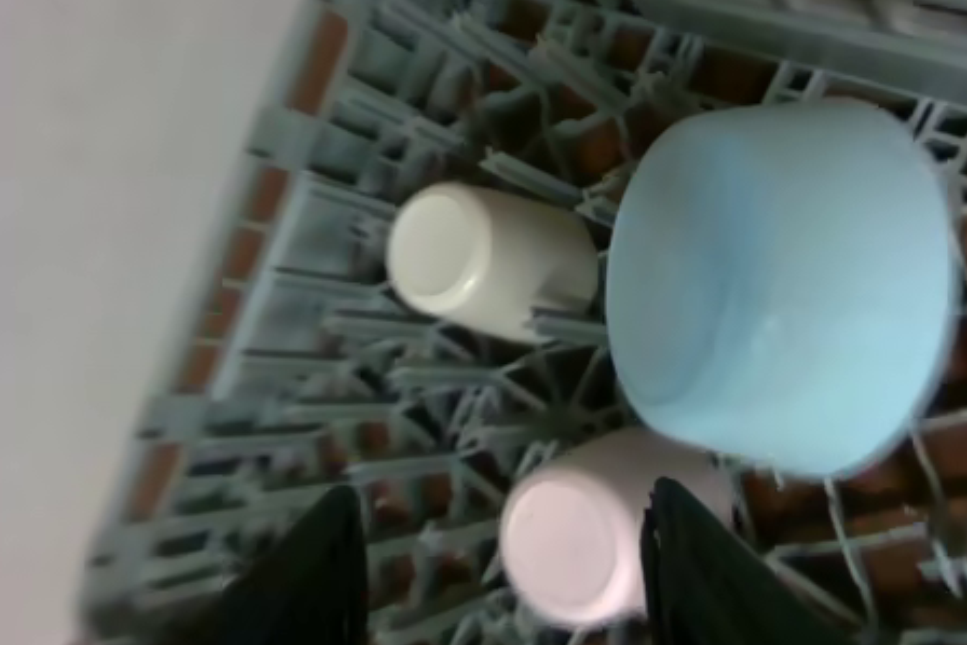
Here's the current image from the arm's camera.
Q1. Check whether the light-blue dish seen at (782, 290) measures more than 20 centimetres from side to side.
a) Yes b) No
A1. b

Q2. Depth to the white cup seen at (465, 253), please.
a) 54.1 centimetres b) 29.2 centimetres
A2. b

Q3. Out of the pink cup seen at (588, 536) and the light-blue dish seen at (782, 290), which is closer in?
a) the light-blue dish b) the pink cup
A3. a

